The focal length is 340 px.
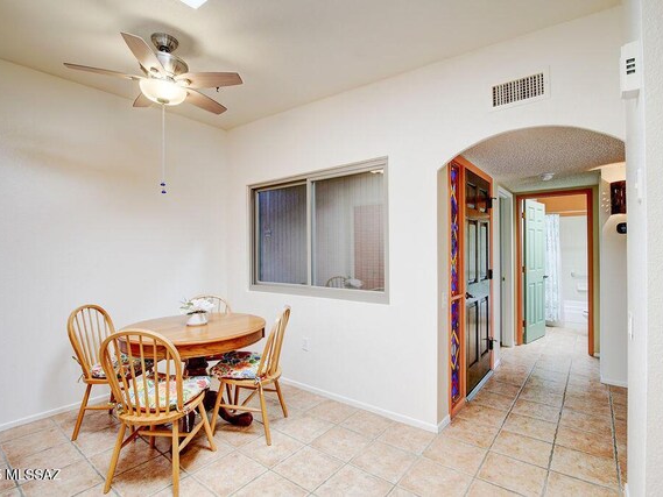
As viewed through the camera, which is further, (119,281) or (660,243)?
(119,281)

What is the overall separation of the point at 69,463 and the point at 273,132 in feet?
10.2

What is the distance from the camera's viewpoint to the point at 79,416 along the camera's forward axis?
94.6 inches

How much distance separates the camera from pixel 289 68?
2.62m

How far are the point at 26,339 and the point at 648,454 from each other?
371 cm

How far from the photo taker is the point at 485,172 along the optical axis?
3.67 m

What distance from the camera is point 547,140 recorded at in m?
2.74

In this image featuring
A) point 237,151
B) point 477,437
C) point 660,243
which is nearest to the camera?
point 660,243

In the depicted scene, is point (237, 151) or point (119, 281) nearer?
point (119, 281)

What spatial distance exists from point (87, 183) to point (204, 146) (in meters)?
1.25

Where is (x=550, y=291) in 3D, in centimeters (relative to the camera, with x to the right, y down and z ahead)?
(403, 79, 630)

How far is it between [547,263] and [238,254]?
572 cm

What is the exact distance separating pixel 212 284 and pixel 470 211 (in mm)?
2838

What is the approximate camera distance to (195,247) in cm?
373

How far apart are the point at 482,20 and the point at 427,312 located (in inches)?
75.1

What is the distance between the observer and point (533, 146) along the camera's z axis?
288cm

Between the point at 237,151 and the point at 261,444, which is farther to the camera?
the point at 237,151

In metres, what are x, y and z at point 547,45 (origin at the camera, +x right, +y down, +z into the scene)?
(1.30, -1.22, 2.07)

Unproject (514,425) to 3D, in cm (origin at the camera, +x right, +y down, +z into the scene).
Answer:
(139, 135, 260)

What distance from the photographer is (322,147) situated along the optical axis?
10.3ft

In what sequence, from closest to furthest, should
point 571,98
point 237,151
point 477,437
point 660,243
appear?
point 660,243
point 571,98
point 477,437
point 237,151

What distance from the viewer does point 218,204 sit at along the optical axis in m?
3.96

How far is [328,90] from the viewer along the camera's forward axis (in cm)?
298
